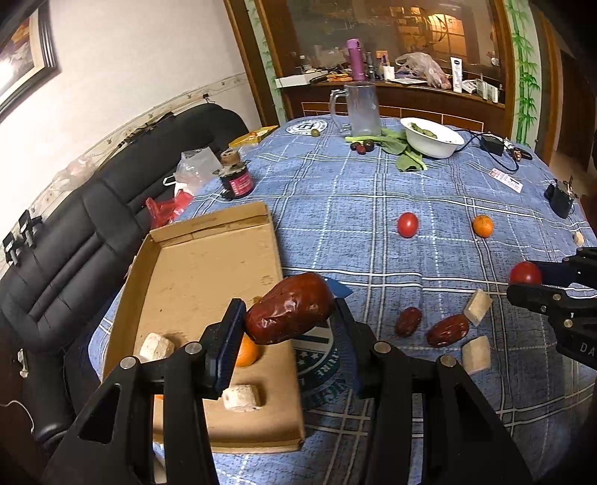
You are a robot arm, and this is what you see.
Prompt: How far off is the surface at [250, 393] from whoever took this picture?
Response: About 15.5 cm

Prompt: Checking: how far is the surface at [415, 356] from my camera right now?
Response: About 16.8 cm

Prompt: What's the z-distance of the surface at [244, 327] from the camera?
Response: About 10.5 cm

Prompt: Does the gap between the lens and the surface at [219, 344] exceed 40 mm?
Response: Yes

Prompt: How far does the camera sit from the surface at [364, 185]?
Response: About 35.5 cm

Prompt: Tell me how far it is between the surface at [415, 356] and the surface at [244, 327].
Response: About 16.4 cm

